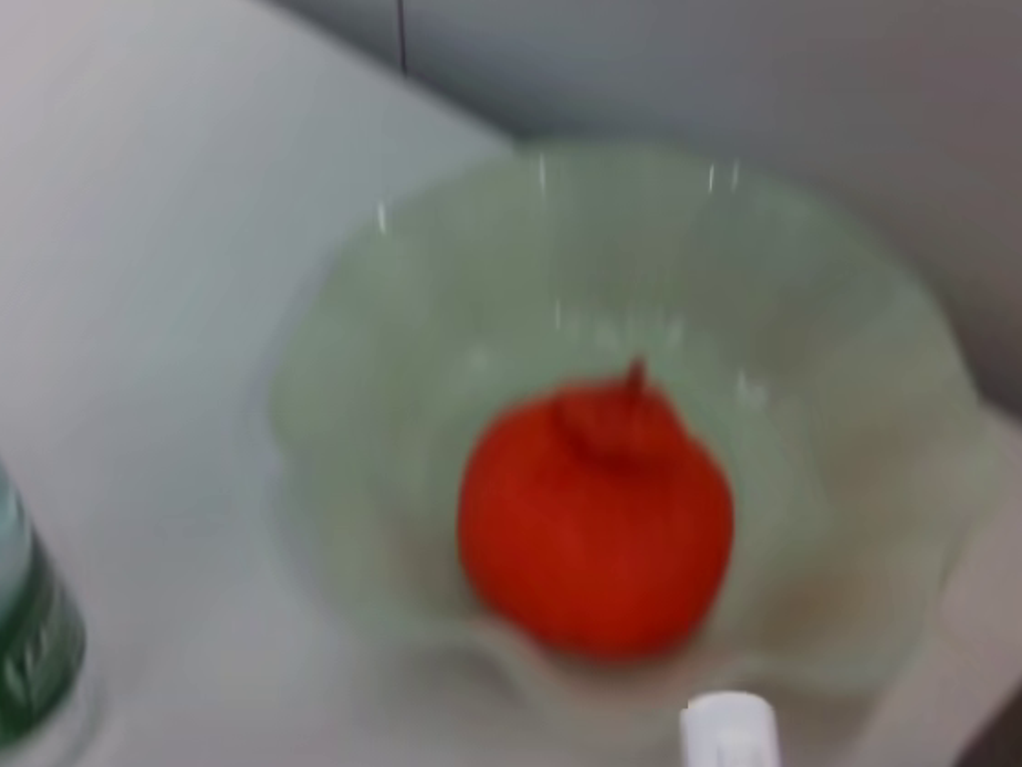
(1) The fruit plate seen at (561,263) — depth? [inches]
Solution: Close to 16.1 in.
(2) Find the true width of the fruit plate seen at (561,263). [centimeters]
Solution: 20.4 cm
